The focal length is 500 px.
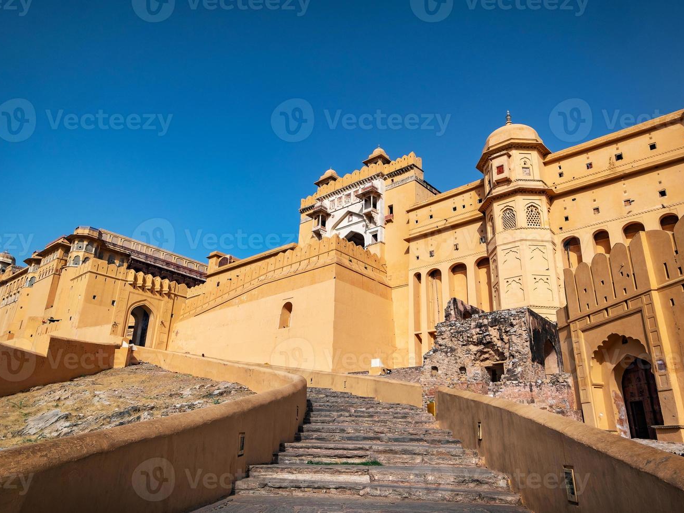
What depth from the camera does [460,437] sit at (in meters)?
7.61

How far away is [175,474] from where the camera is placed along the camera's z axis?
4364 mm

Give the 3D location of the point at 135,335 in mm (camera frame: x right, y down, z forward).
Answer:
(-14078, 5364, 33663)

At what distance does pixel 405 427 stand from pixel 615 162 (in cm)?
2135

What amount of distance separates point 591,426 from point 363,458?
3046 millimetres

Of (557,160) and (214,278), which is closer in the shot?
(557,160)

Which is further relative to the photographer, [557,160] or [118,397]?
[557,160]

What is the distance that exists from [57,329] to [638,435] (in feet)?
110

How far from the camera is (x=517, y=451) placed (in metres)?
5.20

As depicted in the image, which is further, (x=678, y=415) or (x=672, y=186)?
(x=672, y=186)

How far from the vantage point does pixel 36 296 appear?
37910 mm

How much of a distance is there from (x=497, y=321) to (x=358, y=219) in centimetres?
2340

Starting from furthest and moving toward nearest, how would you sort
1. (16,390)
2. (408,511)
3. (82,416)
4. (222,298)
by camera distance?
(222,298)
(16,390)
(82,416)
(408,511)

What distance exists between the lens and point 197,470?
4.73 m

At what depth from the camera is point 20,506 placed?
2838 mm

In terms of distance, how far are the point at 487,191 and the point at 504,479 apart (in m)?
22.2

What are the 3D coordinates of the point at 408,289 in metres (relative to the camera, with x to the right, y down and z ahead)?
(3.92, 1.95, 29.41)

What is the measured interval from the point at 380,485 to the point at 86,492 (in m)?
3.13

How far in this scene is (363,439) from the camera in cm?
744

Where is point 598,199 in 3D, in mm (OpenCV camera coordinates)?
(12252, -2714, 24246)

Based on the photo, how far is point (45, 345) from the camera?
53.9ft

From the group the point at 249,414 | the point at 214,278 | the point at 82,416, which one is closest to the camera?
the point at 249,414

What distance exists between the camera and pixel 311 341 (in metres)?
24.2
